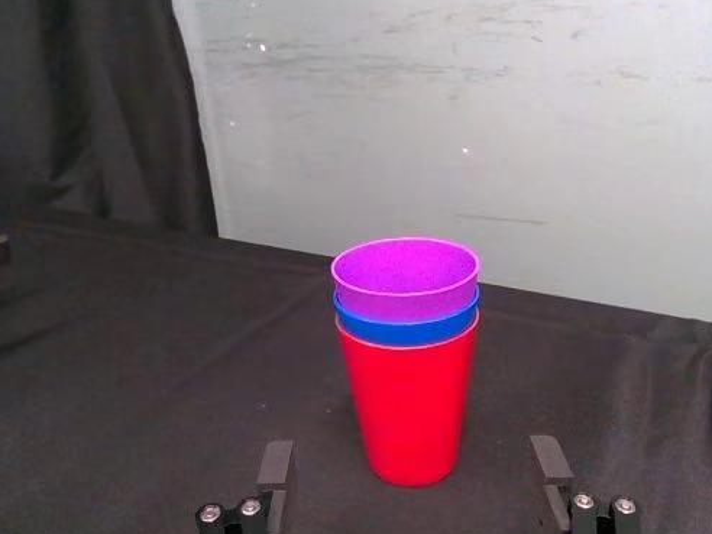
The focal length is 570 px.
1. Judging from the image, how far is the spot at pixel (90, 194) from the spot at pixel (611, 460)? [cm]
83.9 centimeters
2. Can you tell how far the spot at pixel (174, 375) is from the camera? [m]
0.371 meters
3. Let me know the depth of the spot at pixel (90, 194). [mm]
887 millimeters
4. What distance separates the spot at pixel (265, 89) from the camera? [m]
0.870 meters
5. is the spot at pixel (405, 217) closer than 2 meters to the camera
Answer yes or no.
Yes
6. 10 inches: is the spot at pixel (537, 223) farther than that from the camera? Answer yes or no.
Yes
